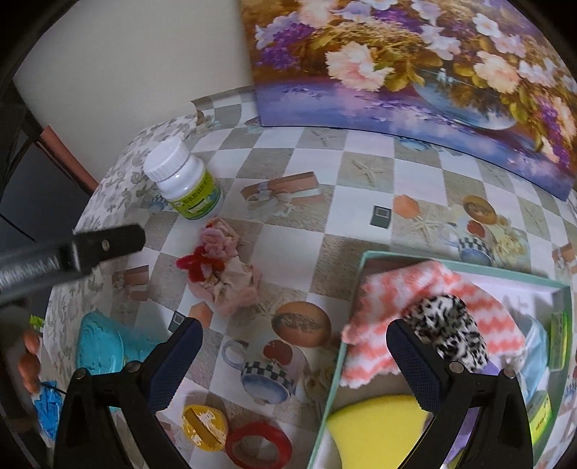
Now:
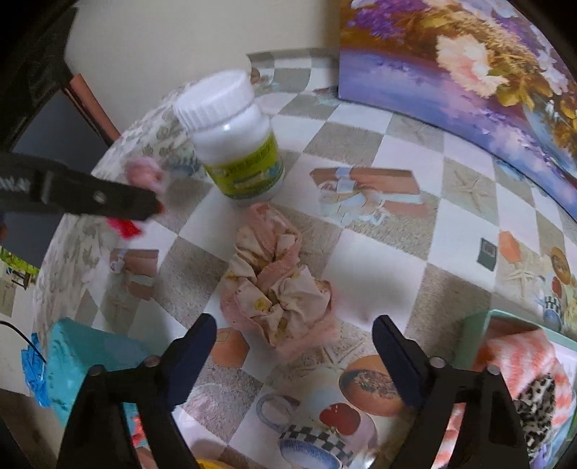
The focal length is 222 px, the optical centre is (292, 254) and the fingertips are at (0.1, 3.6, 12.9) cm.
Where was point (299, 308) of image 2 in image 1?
[231, 282]
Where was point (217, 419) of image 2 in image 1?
[199, 371]
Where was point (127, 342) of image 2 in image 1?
[134, 330]
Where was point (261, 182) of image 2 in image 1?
[206, 205]
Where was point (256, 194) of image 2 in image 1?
[205, 213]
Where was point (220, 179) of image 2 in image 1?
[180, 209]
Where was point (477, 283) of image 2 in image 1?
[372, 239]
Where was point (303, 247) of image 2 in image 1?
[239, 242]
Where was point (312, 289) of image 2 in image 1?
[239, 270]
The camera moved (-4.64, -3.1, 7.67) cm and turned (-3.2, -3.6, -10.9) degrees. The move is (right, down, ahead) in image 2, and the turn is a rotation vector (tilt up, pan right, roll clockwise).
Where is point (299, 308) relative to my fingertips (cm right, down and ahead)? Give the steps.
Match in image 1: (231, 282)
Lens distortion: small
Without the rotation = (231, 282) rotated by (3.2, 3.6, 10.9) degrees = (243, 259)
Disparity in x = 243 − 299 = -56 px
Pixels from centre = 243 − 292 = -49 px
Depth = (focal length × move right − pixels from centre × move ahead) / disparity = (222 × (-4.64) − (-49) × 7.67) / (-56) = (-1030.08 − (-375.83)) / (-56) = -654.25 / (-56) = 11.7 cm
Right of the camera = (x − centre x) × depth / focal length = (299 − 292) × 11.7 / 222 = 0.4 cm
Down from the camera = (y − centre y) × depth / focal length = (308 − 254) × 11.7 / 222 = 2.8 cm
From the fingertips = (right, down, depth) − fingertips = (0.4, 2.8, 11.7) − (0.1, 3.6, 12.9) = (0.3, -0.8, -1.2) cm
Between the fingers? maybe
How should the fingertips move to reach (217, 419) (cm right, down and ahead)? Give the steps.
Match in image 1: (199, 371)
Lens distortion: too large to triangulate
Estimated depth ≈ 11.9 cm
Right of the camera ≈ -5.4 cm
Down from the camera ≈ 11.8 cm
From the fingertips = (right, down, depth) − fingertips = (-5.4, 11.8, 11.9) − (0.1, 3.6, 12.9) = (-5.5, 8.2, -1.0) cm
Between the fingers? no
